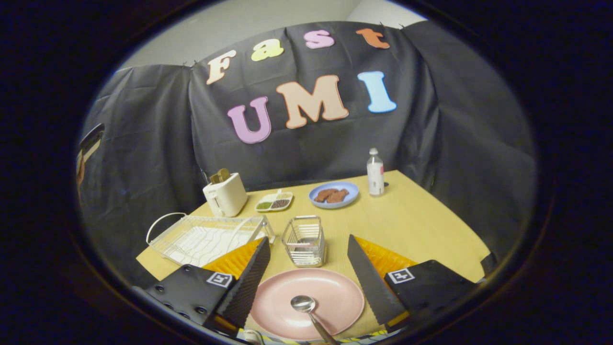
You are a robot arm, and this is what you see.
1. What's the range from the camera to the spot at pixel [203, 269]? Reply in plain English.
In this image, the depth of the spot at pixel [203, 269] is roughly 0.064m.
2. Work out how far the spot at pixel [395, 224] is from the spot at pixel [203, 269]. Reply in plain English.
Measured in 3D, the distance from the spot at pixel [395, 224] to the spot at pixel [203, 269] is 0.459m.
3. Please report the distance between the lens and the spot at pixel [379, 77]. Reply in plain English.
The estimated depth of the spot at pixel [379, 77] from the camera is 0.661m.
4. How far into the scene is the spot at pixel [395, 224], counting from the camera? Reply in plain English.
Seen from the camera, the spot at pixel [395, 224] lies at a depth of 0.387m.
5. How far away does the spot at pixel [351, 100] sit from the point where this was shot? Reply in plain English.
In this image, the depth of the spot at pixel [351, 100] is roughly 0.747m.
6. From this vantage point, how far off is the spot at pixel [270, 80]? Reply in plain English.
The spot at pixel [270, 80] sits 0.760m from the camera.
